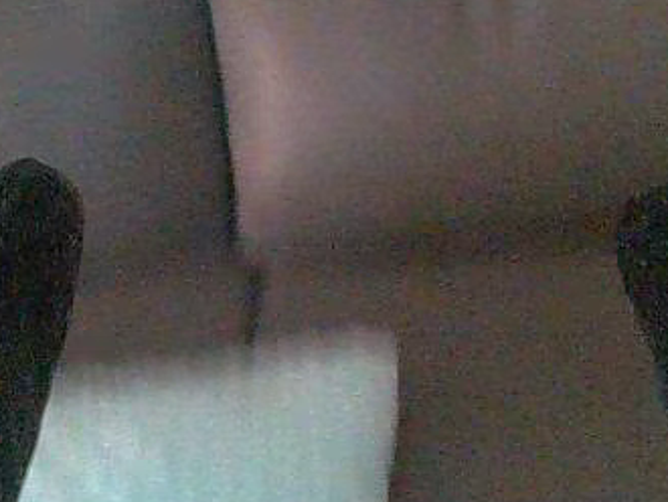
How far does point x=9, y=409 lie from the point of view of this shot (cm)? 7.8
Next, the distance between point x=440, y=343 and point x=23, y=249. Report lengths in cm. 46.9
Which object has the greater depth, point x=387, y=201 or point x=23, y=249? point x=387, y=201
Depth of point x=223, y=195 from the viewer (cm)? 60.9
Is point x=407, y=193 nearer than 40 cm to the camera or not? nope
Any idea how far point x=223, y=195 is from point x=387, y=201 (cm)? 12.4
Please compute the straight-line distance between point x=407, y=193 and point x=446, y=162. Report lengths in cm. 3.5
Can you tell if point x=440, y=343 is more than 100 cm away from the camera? nope
